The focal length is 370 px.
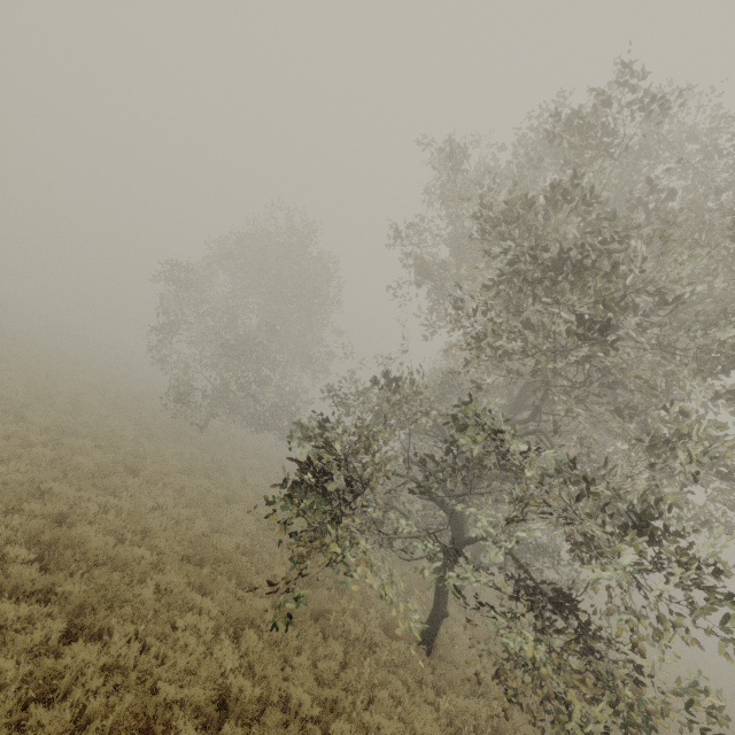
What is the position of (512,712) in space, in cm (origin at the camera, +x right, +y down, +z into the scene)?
(370, 880, 937)

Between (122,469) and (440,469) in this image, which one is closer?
(440,469)

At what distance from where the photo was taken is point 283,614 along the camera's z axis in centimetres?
848

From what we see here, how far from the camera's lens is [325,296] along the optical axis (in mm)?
25938

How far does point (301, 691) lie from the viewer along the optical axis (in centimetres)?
623

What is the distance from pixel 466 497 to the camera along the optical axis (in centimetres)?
789

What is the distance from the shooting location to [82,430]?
48.3 feet

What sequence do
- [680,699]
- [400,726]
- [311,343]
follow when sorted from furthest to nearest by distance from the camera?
[311,343] → [680,699] → [400,726]

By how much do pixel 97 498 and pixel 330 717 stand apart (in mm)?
7927

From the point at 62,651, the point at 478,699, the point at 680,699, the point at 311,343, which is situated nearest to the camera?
the point at 62,651

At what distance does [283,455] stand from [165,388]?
19.3 metres

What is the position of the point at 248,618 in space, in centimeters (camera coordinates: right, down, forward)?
(-252, 531, 778)

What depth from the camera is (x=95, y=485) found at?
1112 centimetres

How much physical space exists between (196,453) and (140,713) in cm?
1628

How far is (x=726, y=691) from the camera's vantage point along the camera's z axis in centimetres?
2061

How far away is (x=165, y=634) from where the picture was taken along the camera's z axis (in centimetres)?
653

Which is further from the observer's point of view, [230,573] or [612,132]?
[230,573]

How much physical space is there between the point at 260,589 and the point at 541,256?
32.7 ft

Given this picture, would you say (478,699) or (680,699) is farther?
(680,699)

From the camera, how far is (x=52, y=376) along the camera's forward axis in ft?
73.3

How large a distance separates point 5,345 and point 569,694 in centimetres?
3290
